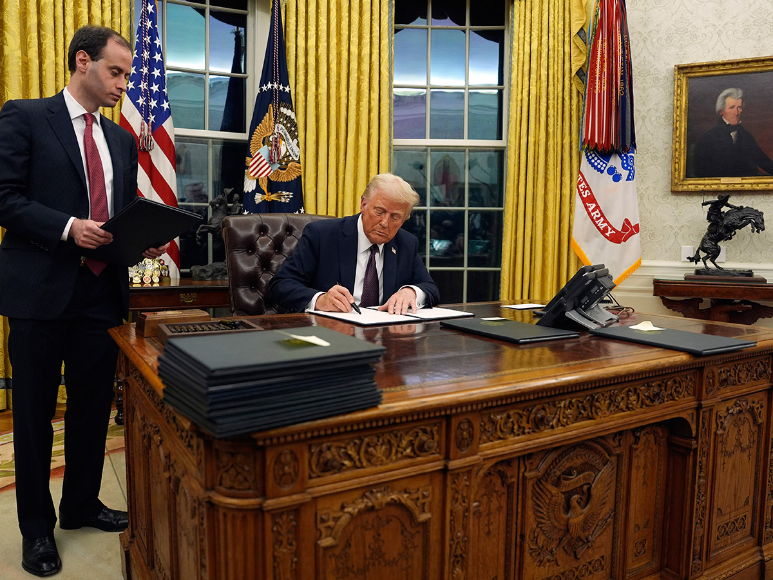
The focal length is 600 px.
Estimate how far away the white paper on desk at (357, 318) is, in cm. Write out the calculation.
Edges: (312, 313), (410, 313)
Physical span ≈ 35.0 cm
Span in the image = 410 - 312 = 98 px
Distance = focal length × physical span / span in the image = 600 × 35.0 / 98 = 214.3 cm
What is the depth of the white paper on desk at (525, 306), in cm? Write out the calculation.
Edges: (502, 307), (544, 305)
Physical span ≈ 18.1 cm
Span in the image = √((544 - 502)² + (307 - 305)²) = 42 px
Distance = focal length × physical span / span in the image = 600 × 18.1 / 42 = 258.6 cm
